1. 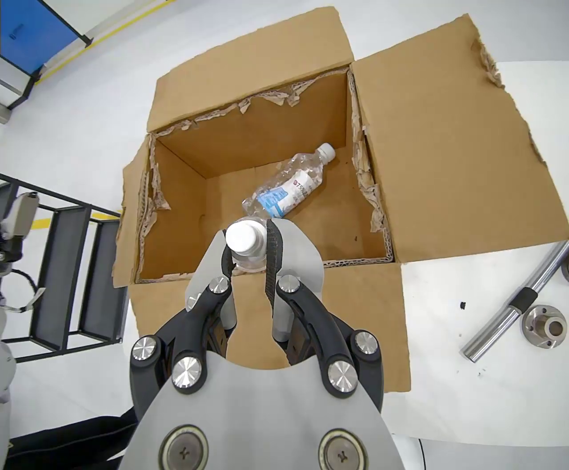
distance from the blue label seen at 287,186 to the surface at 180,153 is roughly 203 millimeters
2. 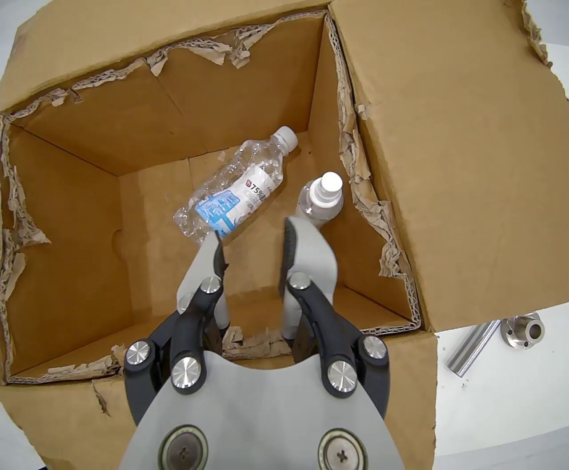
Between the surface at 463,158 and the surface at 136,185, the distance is 386 millimeters.
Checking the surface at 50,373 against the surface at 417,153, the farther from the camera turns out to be the surface at 50,373.
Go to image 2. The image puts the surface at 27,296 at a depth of 186 millimeters.
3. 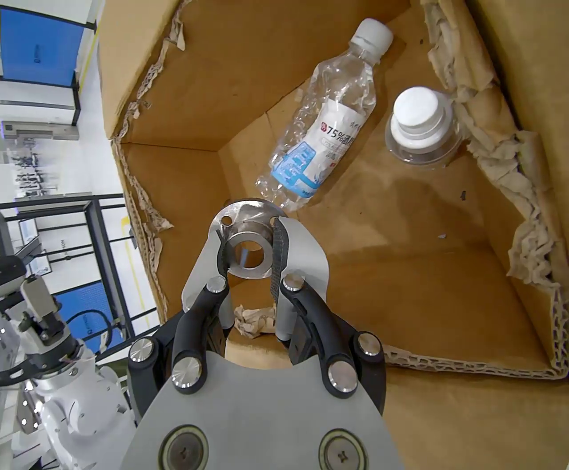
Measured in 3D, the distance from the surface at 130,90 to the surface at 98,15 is 3819 millimeters.
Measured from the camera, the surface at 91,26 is 2460 millimeters away.
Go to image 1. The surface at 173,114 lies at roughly 332 millimeters from the camera.
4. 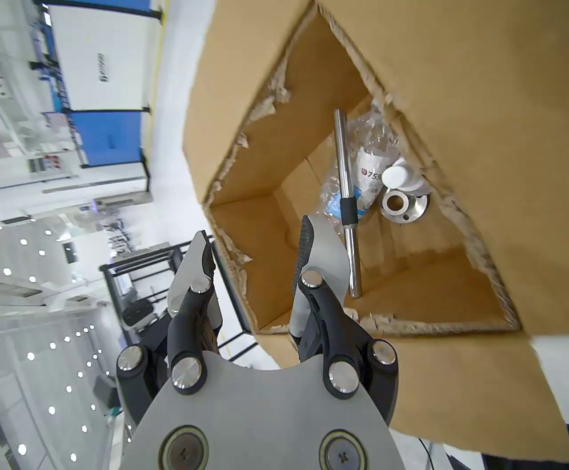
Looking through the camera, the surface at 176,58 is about 2128 millimeters away.
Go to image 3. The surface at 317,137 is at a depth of 195 millimeters.
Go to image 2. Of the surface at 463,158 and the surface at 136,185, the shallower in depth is the surface at 463,158.
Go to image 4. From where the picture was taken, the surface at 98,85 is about 2667 millimeters away.
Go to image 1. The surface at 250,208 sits 382 millimeters from the camera.
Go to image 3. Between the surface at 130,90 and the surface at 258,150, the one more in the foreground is the surface at 130,90.
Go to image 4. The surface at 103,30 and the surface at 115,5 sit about 326 millimeters from each other.
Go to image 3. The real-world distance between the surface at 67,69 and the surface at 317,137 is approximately 4808 millimeters.
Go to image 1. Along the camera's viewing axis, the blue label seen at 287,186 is 355 millimeters out.
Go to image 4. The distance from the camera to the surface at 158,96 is 2879 millimeters.
